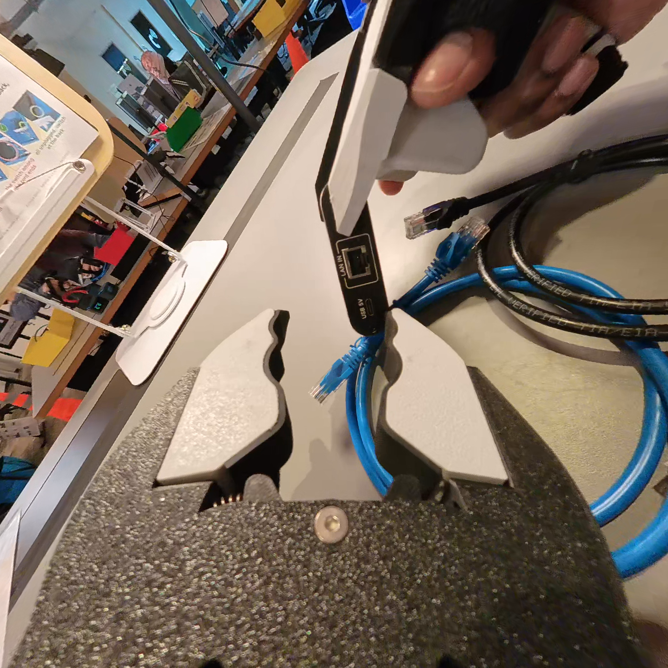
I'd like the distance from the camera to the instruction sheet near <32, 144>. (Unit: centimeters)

32.5

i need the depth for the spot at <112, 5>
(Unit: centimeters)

469.6

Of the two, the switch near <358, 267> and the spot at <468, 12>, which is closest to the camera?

spot at <468, 12>

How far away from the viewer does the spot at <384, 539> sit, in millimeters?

48

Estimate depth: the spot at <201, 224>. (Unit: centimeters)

50.7

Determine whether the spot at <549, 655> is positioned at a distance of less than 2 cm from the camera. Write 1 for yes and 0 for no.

0

